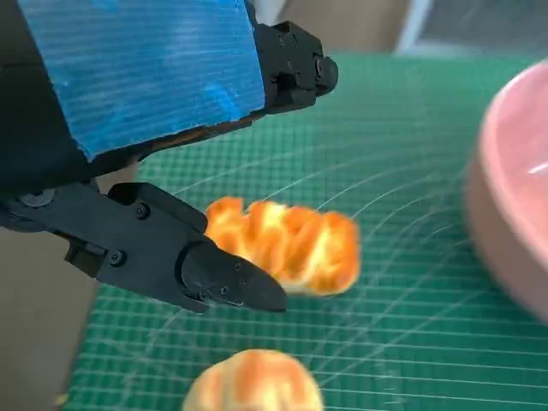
Question: Could you estimate how far the surface at column 265, row 235 is from the camera?
Answer: 8.7 in

Question: If I'm looking through this camera, how far away is the surface at column 56, row 375?
Answer: 8.8 in

Question: Between the surface at column 75, row 345 and the oblong bread located at column 287, row 242, what's the distance?
Answer: 6.5 in

Question: The oblong bread located at column 287, row 242 vs the surface at column 178, row 267, which is nearer the lens?
Answer: the surface at column 178, row 267

Question: At what distance from the camera does the surface at column 476, row 110 appear?
Answer: 12.9 in

Question: dist the surface at column 324, row 113 to the surface at column 265, row 235?
Answer: 6.5 in

Question: Compared with the surface at column 75, row 345, is the surface at column 420, row 127 closer to the camera? Return a boolean.
Answer: false

Question: How far does the camera sit from the surface at column 324, row 113?
Answer: 13.0 in

